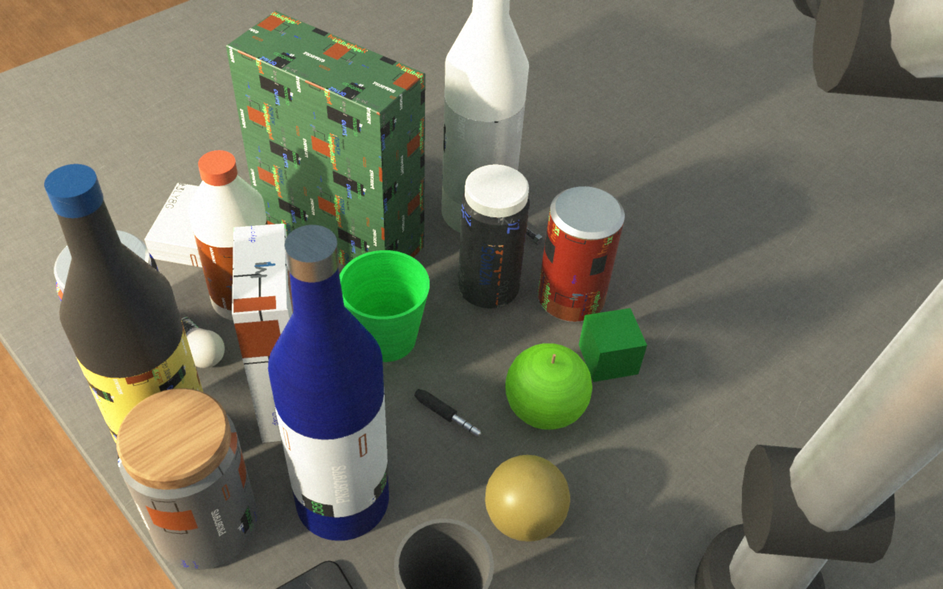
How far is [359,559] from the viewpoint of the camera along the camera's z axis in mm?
735

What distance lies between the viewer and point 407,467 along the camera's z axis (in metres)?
0.79

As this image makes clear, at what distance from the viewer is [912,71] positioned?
0.46 m

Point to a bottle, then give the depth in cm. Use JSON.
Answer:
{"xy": [329, 397], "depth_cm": 60.0}

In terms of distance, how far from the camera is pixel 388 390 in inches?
33.07

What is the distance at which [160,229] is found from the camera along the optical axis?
3.012 ft

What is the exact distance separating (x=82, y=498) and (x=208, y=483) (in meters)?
1.04

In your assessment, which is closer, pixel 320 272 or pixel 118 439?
pixel 320 272

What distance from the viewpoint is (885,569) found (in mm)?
749

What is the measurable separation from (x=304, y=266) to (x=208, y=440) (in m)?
0.18

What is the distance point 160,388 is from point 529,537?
296mm

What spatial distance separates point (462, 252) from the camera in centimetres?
86.8

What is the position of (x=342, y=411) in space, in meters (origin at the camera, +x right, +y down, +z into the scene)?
(-0.084, 0.076, 0.609)

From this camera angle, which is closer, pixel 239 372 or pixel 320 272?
pixel 320 272

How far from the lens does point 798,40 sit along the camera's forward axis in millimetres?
1228

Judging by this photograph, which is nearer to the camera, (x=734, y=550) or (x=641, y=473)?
(x=734, y=550)

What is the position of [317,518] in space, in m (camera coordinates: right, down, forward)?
(-0.119, 0.172, 0.722)

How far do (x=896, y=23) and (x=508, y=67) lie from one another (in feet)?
1.38
